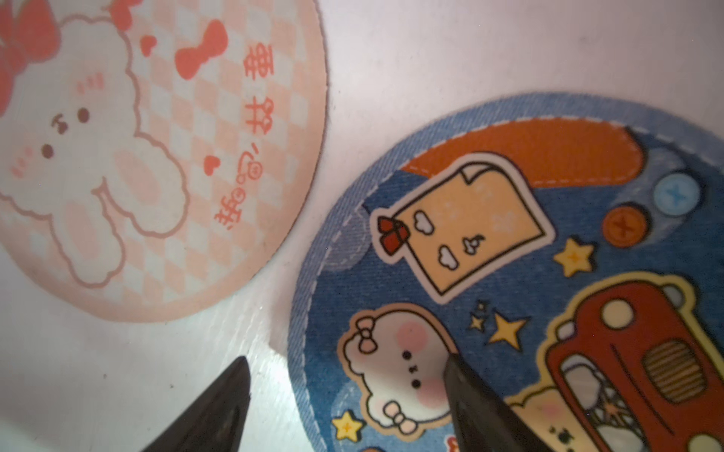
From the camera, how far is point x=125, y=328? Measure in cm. Point x=125, y=328 appears at a camera distance of 11.7 cm.
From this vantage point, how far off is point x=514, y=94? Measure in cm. From where the picture was taken, point x=514, y=94 is about 8.8 cm away.
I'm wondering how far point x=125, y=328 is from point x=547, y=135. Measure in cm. In the real scene, point x=547, y=135 and point x=125, y=328 are separated by 18.9 cm, point to point.
